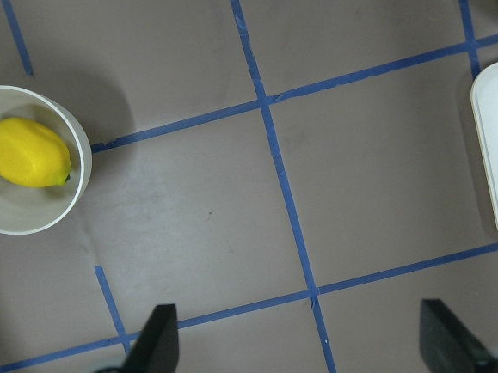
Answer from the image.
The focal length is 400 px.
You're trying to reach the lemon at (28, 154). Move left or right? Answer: Pretty sure it's left.
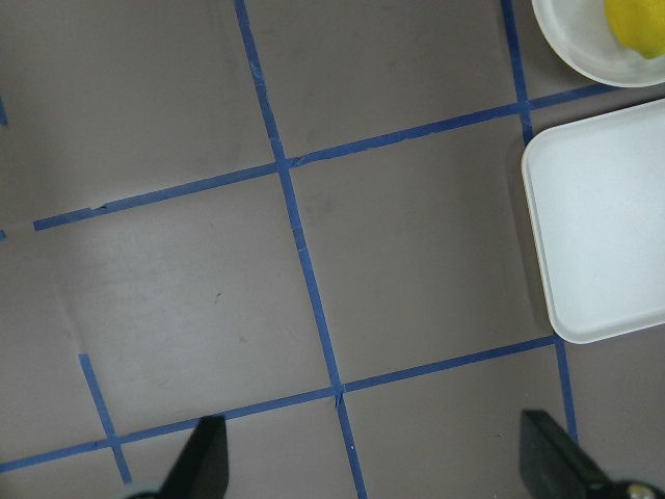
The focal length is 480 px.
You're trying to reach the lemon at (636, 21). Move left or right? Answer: Pretty sure it's right.
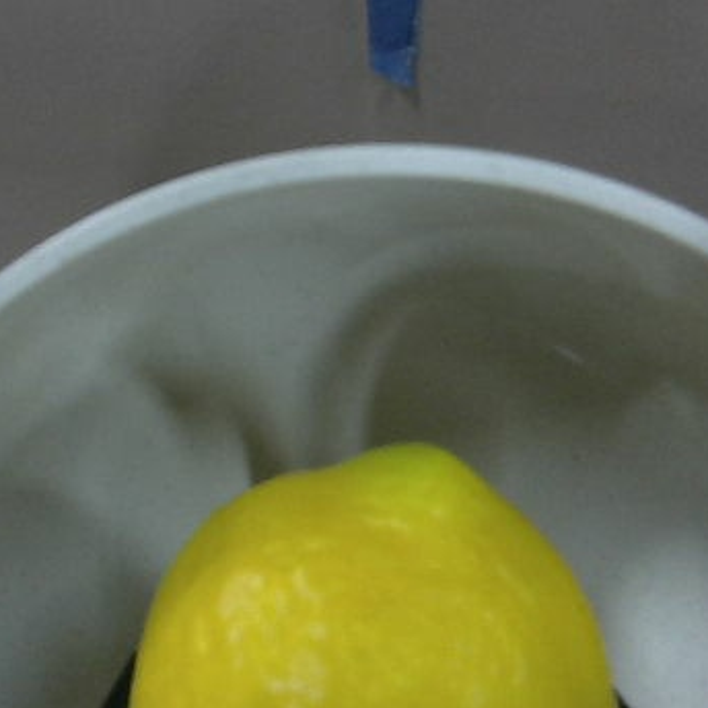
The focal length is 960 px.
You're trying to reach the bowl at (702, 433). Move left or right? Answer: Pretty sure it's right.
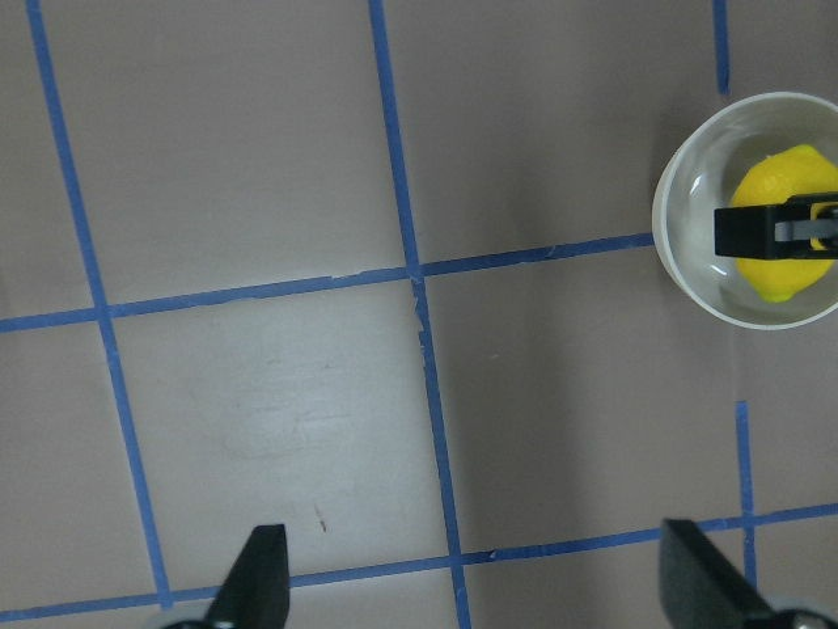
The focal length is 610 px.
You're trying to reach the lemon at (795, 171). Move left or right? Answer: Pretty sure it's right.
